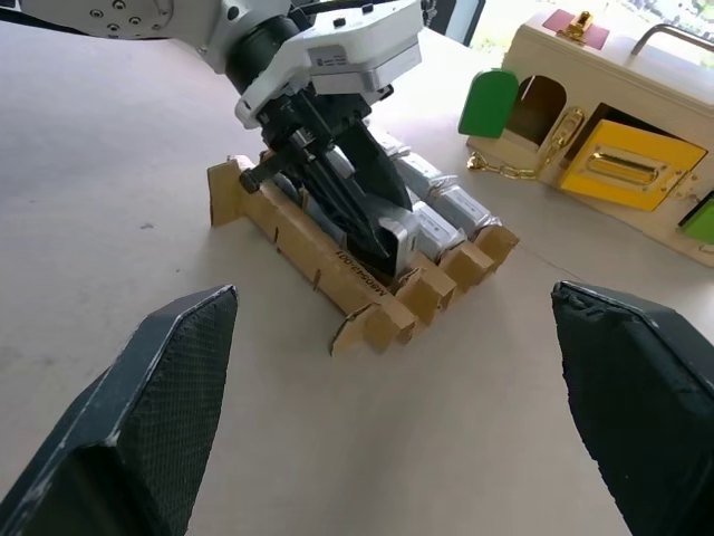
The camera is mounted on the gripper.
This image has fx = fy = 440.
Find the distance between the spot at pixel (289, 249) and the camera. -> 32.4 cm or so.
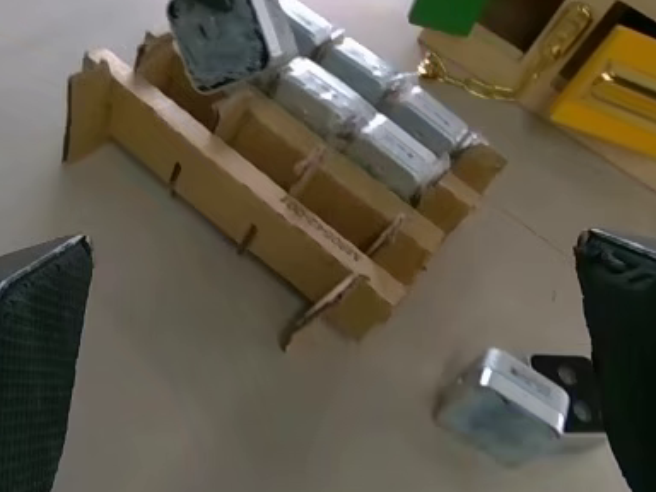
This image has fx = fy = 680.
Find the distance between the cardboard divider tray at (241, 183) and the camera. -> 30.4 cm or so.
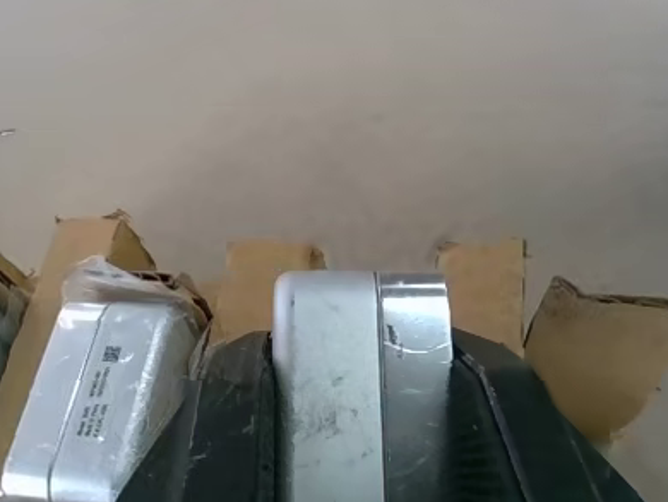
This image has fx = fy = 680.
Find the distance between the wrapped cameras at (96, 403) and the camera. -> 12.4 cm or so.
